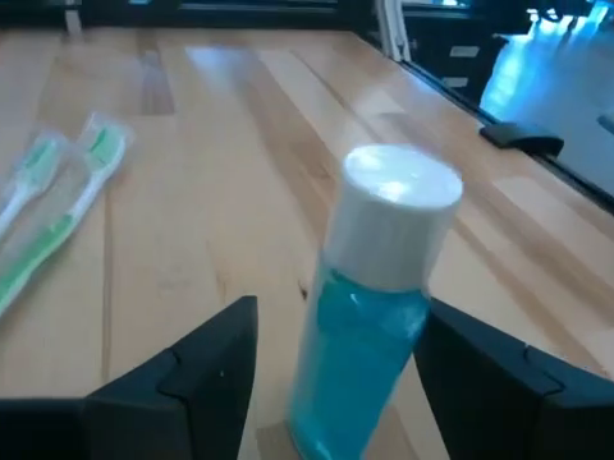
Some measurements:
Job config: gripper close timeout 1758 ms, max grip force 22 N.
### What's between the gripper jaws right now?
a bottle of blue-green liquid

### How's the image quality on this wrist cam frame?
It's fairly soft and blurry, with a bluish glare in the background.

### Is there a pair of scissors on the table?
no, none in view

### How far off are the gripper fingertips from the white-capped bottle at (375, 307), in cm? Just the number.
3.1

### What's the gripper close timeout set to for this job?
The gripper close timeout is set to 1758 ms.

